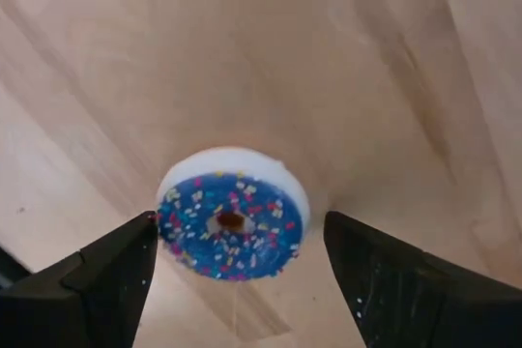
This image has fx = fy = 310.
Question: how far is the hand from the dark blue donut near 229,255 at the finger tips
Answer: That's about 12 millimeters.

